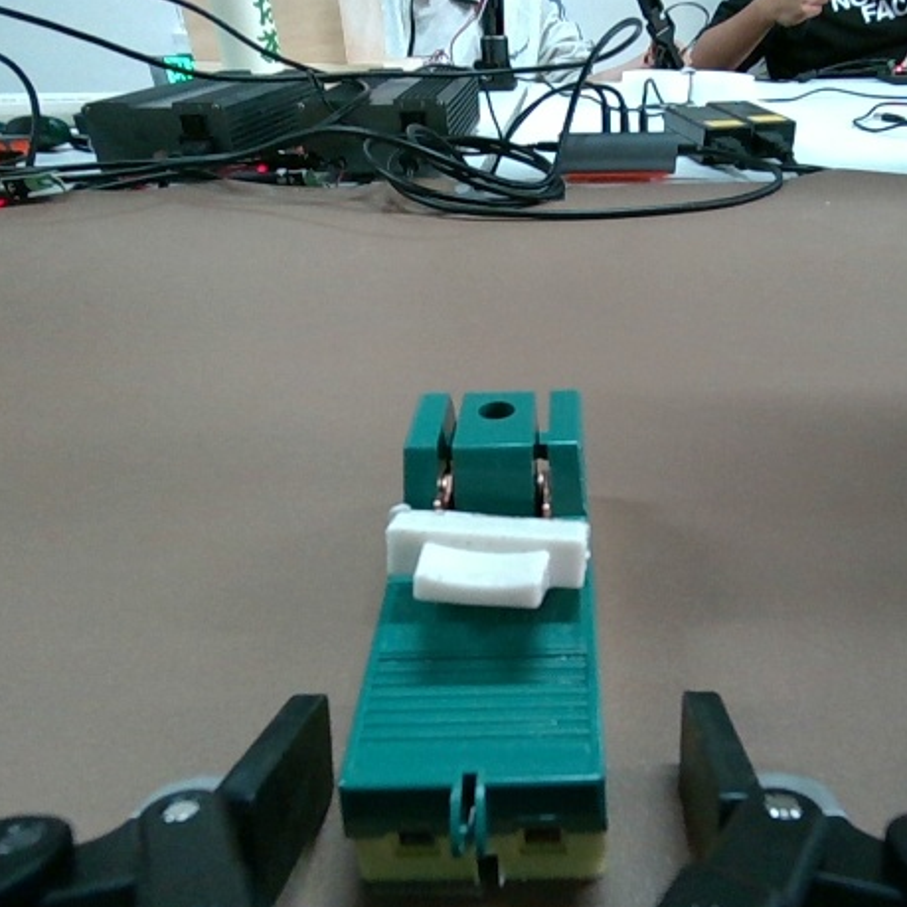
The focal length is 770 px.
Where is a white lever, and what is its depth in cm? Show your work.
Location: (487, 558)
Edge pixels: (388, 552), (585, 567)
Apparent size = sqrt((585 - 388)**2 + (567 - 552)**2) = 198 px
Actual size ~ 3.7 cm
Depth = focal length * actual size / apparent size = 770 * 3.7 / 198 = 14.4 cm
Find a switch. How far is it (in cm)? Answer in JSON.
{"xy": [485, 670], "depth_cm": 13.9}
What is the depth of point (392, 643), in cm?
14.5
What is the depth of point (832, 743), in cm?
15.9
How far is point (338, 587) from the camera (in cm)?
20.5
